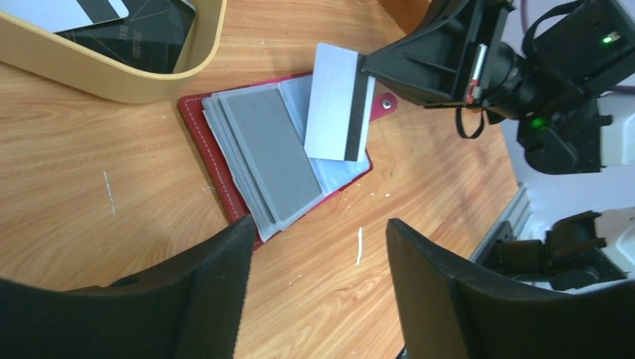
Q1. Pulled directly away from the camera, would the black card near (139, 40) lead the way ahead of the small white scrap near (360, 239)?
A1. no

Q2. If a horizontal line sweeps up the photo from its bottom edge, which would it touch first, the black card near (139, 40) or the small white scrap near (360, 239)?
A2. the small white scrap

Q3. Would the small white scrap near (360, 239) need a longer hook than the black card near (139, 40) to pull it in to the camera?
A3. yes

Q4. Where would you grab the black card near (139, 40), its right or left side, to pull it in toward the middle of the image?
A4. right

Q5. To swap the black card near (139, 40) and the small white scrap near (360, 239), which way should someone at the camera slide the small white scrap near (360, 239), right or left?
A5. left

